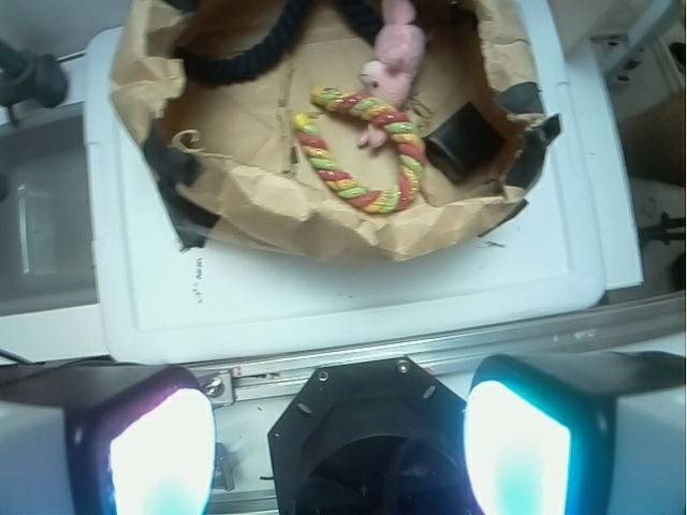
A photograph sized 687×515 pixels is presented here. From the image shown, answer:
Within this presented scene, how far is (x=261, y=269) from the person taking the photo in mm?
290

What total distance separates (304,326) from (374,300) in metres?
0.060

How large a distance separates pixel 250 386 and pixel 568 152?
333 mm

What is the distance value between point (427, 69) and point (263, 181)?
205mm

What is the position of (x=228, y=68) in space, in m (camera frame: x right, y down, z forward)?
(-0.081, -0.160, 0.284)

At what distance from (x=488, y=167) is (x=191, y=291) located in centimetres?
25.7

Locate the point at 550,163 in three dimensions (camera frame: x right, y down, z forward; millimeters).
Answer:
(192, -85, 294)

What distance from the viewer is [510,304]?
0.288 m

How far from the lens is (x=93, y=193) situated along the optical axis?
0.972ft

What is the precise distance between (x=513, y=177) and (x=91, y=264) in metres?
0.329

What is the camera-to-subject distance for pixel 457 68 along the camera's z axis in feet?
0.943

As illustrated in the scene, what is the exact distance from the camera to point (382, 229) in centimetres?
18.3

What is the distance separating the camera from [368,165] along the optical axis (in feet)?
0.955

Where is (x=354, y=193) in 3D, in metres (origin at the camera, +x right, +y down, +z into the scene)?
(0.022, -0.054, 0.278)

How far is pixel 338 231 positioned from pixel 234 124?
173 mm

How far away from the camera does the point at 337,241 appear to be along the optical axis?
0.606 ft

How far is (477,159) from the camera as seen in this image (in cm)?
26.7

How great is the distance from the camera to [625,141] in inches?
11.55
